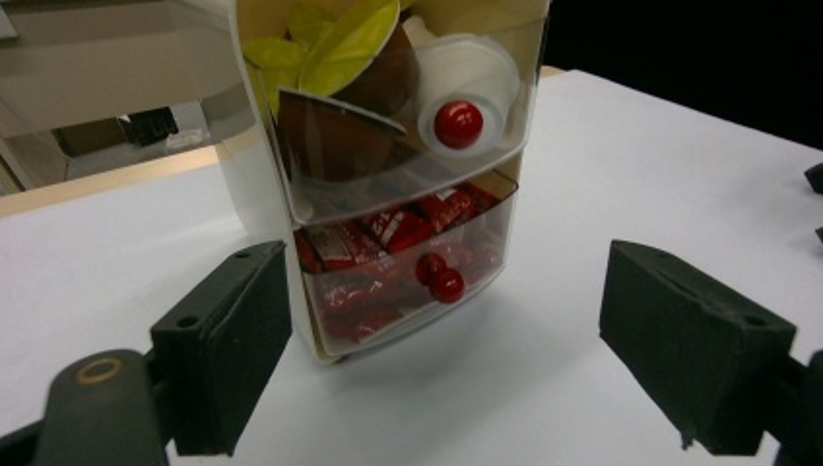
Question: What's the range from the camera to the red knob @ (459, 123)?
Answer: Roughly 14.3 cm from the viewpoint.

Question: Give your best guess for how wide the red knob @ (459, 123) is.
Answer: The red knob @ (459, 123): about 1.7 cm.

